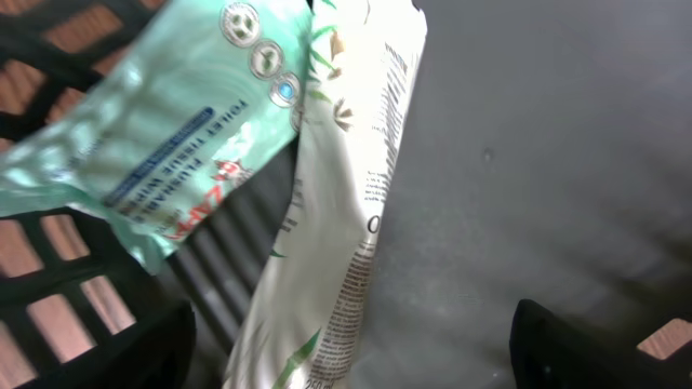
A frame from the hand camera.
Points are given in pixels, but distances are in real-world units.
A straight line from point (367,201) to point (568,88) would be 14.4 centimetres long.
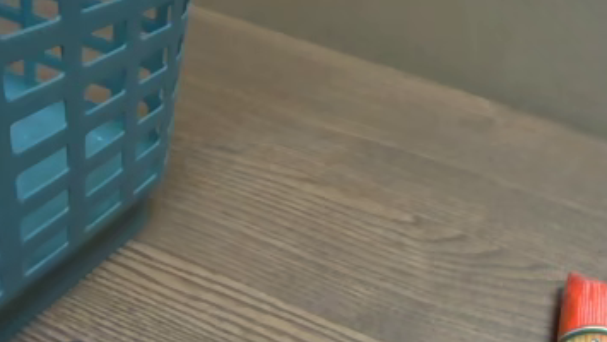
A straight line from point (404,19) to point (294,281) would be 38.8 centimetres long.
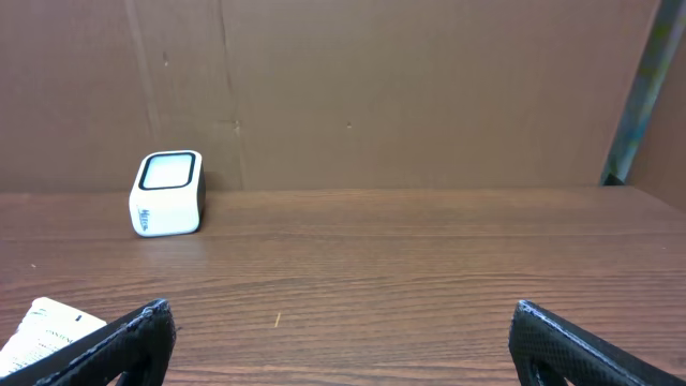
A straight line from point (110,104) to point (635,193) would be 94.5 centimetres long.
